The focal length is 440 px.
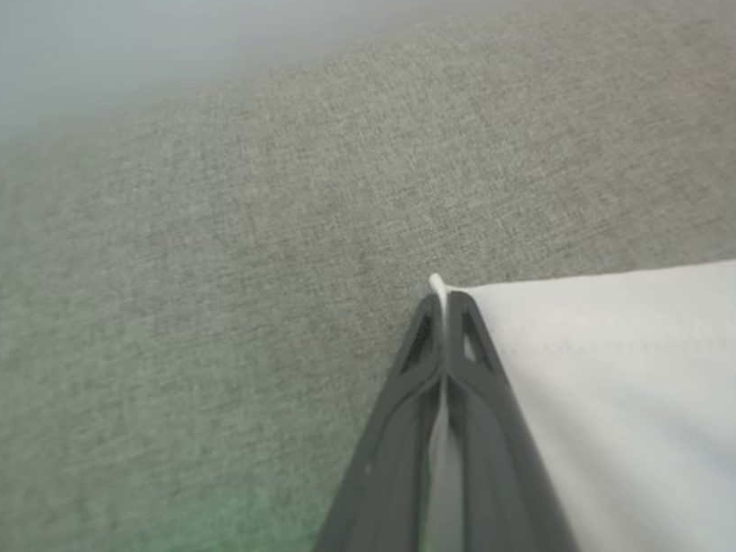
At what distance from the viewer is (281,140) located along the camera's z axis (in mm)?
114

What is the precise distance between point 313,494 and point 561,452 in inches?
1.77

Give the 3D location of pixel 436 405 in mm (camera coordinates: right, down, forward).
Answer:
(12, 23, 77)

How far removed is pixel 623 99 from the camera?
103 millimetres

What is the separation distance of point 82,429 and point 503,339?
3.23 inches

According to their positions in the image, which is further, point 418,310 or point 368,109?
point 368,109

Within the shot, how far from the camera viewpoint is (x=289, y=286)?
9.4cm

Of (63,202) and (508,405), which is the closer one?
(508,405)

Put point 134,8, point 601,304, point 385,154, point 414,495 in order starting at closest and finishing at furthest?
point 414,495 → point 601,304 → point 385,154 → point 134,8

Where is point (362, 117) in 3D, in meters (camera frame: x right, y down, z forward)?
(-0.001, -0.040, 0.113)

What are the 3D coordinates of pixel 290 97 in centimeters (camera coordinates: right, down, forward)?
(-2.0, -4.7, 12.1)

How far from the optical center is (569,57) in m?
0.112

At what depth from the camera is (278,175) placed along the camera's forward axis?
0.355ft

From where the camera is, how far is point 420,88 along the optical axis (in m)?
0.115

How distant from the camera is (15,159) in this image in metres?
0.129

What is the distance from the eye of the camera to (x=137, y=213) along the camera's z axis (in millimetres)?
111

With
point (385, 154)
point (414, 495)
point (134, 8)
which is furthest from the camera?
point (134, 8)

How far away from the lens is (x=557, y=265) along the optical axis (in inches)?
3.42

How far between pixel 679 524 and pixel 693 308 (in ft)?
0.137

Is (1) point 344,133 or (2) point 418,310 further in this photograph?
(1) point 344,133

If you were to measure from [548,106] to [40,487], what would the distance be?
0.134m

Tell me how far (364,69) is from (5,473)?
0.392 ft
